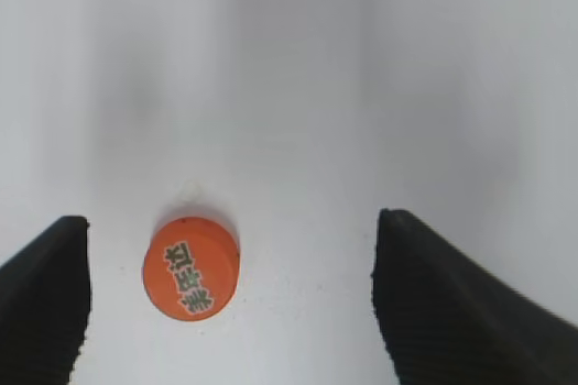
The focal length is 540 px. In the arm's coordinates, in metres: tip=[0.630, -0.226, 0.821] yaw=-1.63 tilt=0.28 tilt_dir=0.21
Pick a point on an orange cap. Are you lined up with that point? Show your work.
Orange cap: pixel (191, 263)
Spot straight below the gripper: (242, 200)
Offset right in the image: about -0.014 m
Offset up in the image: about -0.014 m
Image right, in the arm's axes = (cos(yaw), sin(yaw)) = (cos(-1.63), sin(-1.63)) = (-0.059, -0.998)
Image up, in the arm's axes = (-sin(yaw), cos(yaw)) = (0.998, -0.059)
Move = offset right * image right + offset up * image up = -0.014 * (-0.059, -0.998) + (-0.014) * (0.998, -0.059) = (-0.013, 0.015) m
Goal = tip + move = (0.630, -0.226) + (-0.013, 0.015) = (0.617, -0.211) m
Length of the move = sqrt((-0.013)^2 + 0.015^2) = 0.01985 m
Lined up (within 0.02 m)? 0.01985 < 0.02, so yes
